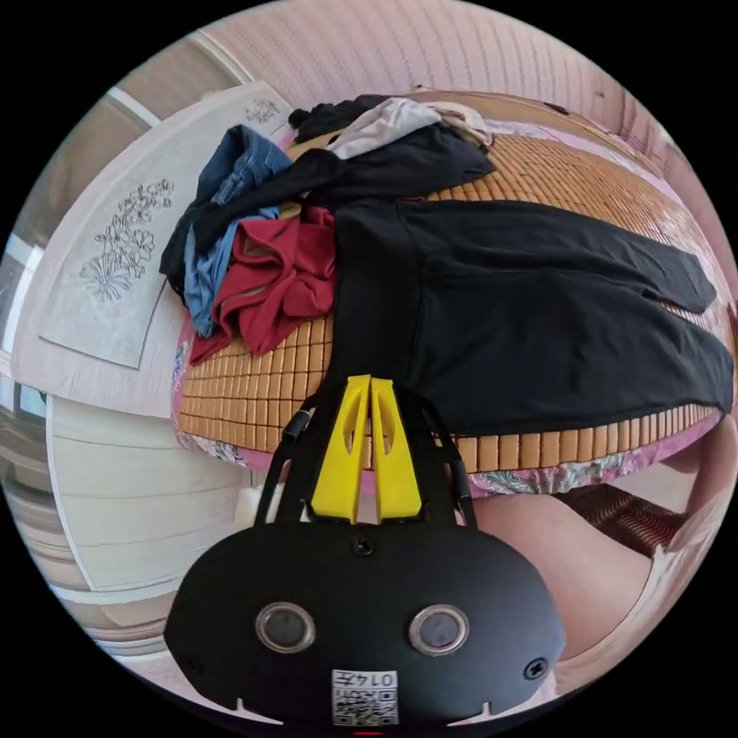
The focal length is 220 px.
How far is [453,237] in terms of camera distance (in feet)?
0.85

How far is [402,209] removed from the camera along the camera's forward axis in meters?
0.29

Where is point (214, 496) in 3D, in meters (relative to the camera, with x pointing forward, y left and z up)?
(0.663, 0.639, -0.493)

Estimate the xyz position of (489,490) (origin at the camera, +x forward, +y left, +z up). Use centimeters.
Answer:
(21.3, -13.9, -13.6)

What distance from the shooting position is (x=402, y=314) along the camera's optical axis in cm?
25.5

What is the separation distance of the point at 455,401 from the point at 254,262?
35.6 centimetres

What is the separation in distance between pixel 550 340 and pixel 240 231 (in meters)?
0.47

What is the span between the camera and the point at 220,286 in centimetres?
30.4

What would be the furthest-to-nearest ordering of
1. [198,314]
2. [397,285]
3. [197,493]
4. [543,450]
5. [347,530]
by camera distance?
[197,493], [198,314], [397,285], [543,450], [347,530]

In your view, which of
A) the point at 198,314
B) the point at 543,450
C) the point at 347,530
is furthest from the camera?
the point at 198,314

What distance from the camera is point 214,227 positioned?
0.26 metres

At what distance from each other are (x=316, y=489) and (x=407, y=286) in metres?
0.25

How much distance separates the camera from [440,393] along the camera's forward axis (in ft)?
0.74

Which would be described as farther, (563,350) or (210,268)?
(210,268)

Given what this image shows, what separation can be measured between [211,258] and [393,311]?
34.2 centimetres

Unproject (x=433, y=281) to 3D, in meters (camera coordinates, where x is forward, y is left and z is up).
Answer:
(0.250, -0.078, 0.118)

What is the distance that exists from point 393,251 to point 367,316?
10.0 cm

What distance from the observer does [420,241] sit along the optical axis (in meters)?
0.26

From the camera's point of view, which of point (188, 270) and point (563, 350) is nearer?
point (563, 350)

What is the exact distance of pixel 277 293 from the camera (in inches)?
11.75

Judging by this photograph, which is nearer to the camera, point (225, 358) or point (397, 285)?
point (397, 285)

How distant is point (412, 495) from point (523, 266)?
30.1cm

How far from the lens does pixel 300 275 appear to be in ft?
1.01
